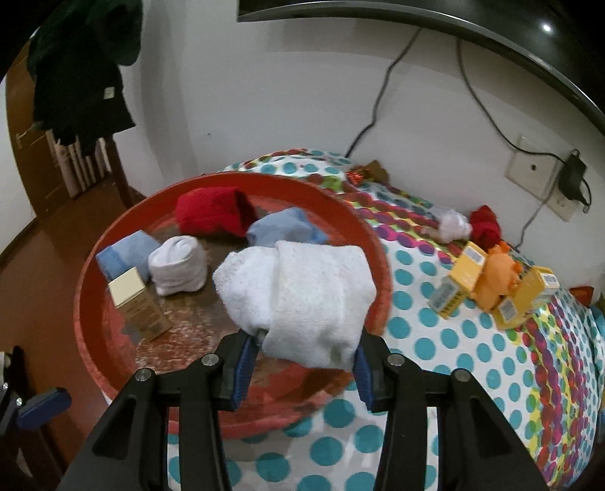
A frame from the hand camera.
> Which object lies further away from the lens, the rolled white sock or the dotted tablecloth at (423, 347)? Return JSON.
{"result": "dotted tablecloth"}
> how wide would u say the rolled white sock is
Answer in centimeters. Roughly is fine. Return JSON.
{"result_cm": 6}
